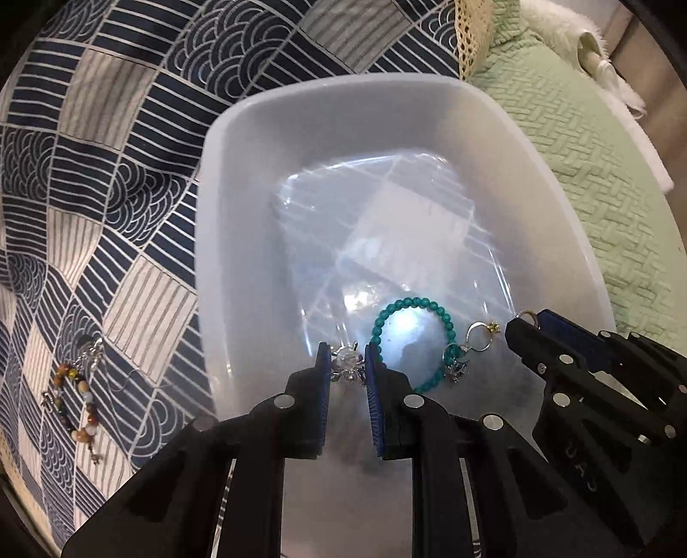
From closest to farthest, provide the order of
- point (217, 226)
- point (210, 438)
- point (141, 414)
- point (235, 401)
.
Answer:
point (210, 438) < point (235, 401) < point (217, 226) < point (141, 414)

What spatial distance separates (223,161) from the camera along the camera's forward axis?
0.424 feet

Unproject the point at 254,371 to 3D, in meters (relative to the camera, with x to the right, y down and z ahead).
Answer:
(-0.039, 0.038, 0.108)

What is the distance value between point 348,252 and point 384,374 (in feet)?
0.339

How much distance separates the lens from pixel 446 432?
63 mm

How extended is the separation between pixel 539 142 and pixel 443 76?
0.335ft

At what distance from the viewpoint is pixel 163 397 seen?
143mm

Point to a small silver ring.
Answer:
(476, 337)

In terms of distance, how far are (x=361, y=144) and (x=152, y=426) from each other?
10.88 inches

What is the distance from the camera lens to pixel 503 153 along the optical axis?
15.0 cm

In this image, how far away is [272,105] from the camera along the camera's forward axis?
0.149m

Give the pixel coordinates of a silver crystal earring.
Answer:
(345,358)

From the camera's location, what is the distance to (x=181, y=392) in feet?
0.482

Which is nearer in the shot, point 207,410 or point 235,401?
point 235,401

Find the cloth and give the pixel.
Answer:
(107,172)

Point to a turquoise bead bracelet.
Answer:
[388, 315]

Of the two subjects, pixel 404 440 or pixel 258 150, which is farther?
pixel 258 150

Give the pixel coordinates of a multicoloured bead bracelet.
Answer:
(80, 399)

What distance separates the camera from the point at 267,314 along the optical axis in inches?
5.48

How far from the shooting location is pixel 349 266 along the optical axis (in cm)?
18.0

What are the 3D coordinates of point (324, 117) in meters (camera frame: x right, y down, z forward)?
(-0.014, -0.126, 0.170)

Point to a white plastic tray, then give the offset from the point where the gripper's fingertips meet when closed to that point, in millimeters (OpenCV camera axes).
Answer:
(223, 222), offset (-58, -65, -13)

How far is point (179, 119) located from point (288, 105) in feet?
0.281
